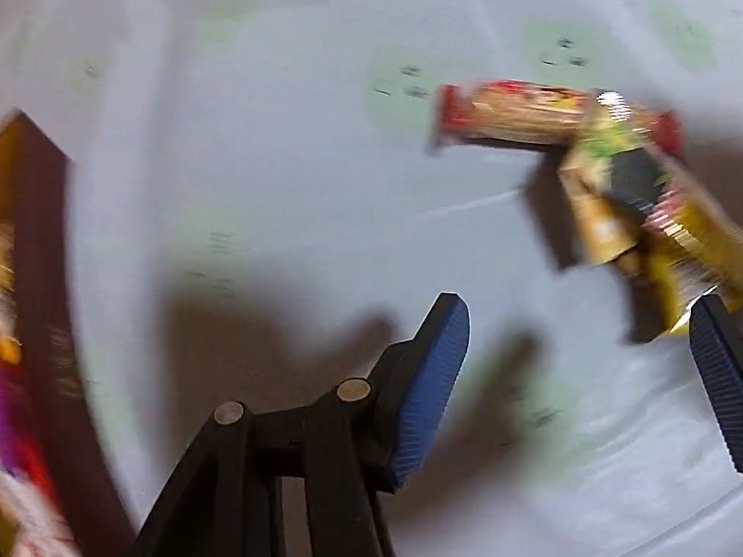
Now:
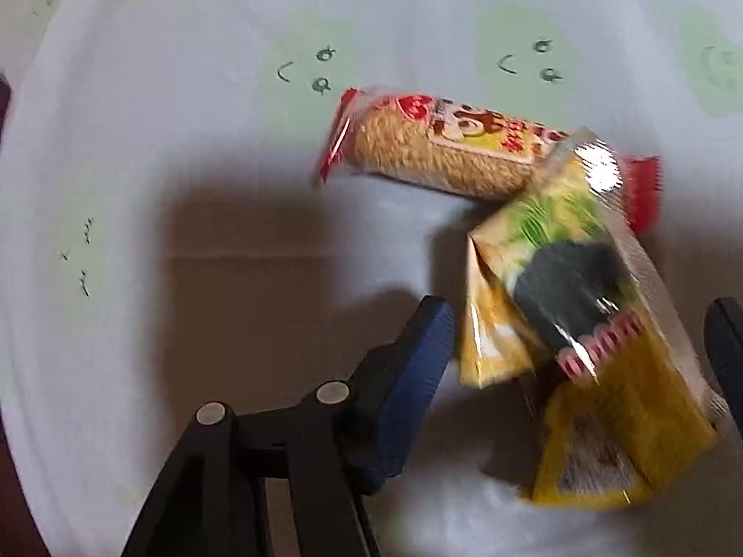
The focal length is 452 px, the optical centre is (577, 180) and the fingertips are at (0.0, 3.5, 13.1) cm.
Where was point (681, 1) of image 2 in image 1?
out of view
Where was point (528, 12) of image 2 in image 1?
[548, 21]
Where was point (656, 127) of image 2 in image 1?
[658, 85]
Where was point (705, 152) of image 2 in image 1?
[696, 97]
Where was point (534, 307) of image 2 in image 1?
[622, 197]
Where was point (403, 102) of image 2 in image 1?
[499, 85]
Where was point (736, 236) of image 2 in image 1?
[735, 150]
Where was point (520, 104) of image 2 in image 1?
[564, 83]
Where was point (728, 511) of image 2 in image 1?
out of view
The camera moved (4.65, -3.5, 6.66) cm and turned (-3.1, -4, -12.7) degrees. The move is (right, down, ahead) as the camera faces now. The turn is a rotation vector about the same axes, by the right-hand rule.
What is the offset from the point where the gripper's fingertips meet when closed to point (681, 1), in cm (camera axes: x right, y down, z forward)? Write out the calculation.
Same point in image 1: out of view, so can't triangulate
Depth by eye ~ 22.8 cm
Right of the camera ~ 5.7 cm
Down from the camera ~ -9.8 cm
Offset = (right, down, depth) - fingertips = (5.7, -9.8, 22.8) - (0.0, 3.5, 13.1) = (5.7, -13.3, 9.7) cm
Is that point where the fingertips would close? no
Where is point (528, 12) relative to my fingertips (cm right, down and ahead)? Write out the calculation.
Same point in image 1: (548, 21)
Lens distortion: small
Without the rotation = (548, 21) rotated by (3.1, 4, 12.7) degrees = (618, -6)
Disparity in x = 618 - 528 = 90 px
Pixels from centre = 618 - 577 = 41 px
Depth = (focal length * move right - pixels from centre * move ahead) / disparity = (452 * 4.65 - 41 * 6.66) / 90 = (2101.8 - 273.06) / 90 = 1828.74 / 90 = 20.3 cm
Right of the camera ~ -2.4 cm
Down from the camera ~ -8.0 cm
Offset = (right, down, depth) - fingertips = (-2.4, -8.0, 20.3) - (0.0, 3.5, 13.1) = (-2.4, -11.5, 7.2) cm
Is that point where the fingertips would close? no
